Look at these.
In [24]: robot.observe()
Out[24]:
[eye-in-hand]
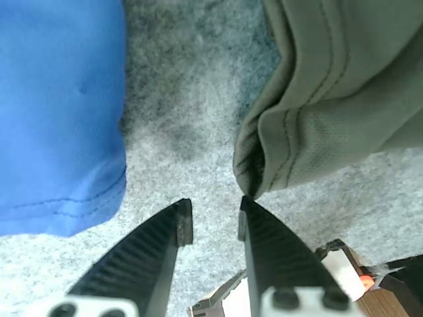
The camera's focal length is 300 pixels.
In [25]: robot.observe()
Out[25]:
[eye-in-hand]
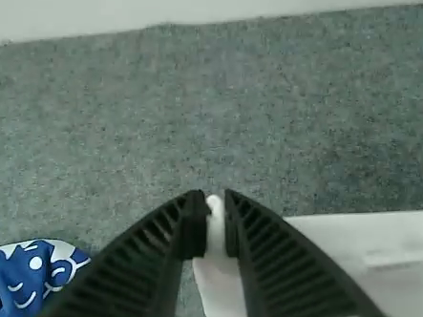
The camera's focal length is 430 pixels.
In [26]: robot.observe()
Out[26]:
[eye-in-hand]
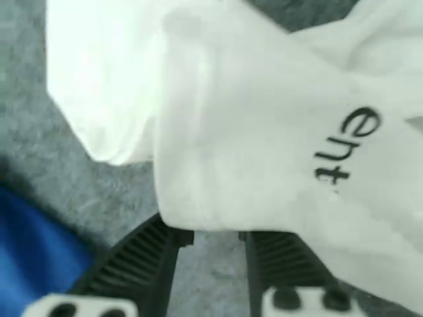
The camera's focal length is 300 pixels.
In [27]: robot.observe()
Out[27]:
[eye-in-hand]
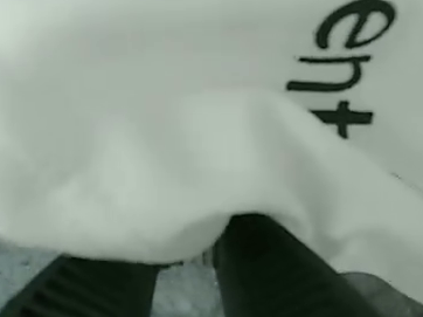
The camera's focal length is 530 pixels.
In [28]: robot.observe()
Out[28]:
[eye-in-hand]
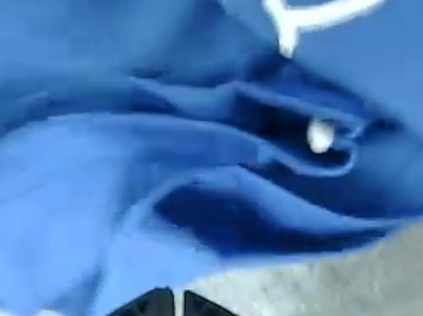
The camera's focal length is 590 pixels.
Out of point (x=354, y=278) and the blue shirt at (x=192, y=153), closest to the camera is the blue shirt at (x=192, y=153).
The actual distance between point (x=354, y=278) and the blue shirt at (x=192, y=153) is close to 76 millimeters.
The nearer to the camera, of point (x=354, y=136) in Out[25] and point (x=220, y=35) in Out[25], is point (x=354, y=136) in Out[25].
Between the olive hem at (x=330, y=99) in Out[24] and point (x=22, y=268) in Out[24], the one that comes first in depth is the olive hem at (x=330, y=99) in Out[24].
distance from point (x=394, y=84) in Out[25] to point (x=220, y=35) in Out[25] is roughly 189 millimeters
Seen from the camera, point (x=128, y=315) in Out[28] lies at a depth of 116 millimeters.
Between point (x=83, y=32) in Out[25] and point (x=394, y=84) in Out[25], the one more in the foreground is point (x=394, y=84) in Out[25].
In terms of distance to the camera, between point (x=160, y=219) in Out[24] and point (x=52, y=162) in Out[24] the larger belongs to point (x=160, y=219) in Out[24].
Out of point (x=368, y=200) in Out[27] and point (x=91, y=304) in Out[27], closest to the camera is point (x=91, y=304) in Out[27].
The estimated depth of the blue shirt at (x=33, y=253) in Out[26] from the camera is 129 millimeters.
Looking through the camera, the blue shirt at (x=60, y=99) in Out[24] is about 71 millimeters away.
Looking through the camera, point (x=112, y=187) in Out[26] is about 139 millimeters away.
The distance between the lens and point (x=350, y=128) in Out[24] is 125 millimeters.
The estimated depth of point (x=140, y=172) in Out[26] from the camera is 137 millimeters.
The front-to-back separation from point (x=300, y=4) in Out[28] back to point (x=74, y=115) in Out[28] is 25 millimeters.
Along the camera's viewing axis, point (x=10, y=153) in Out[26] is 134 millimeters out.
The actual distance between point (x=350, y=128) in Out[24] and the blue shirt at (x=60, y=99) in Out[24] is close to 108 millimeters.
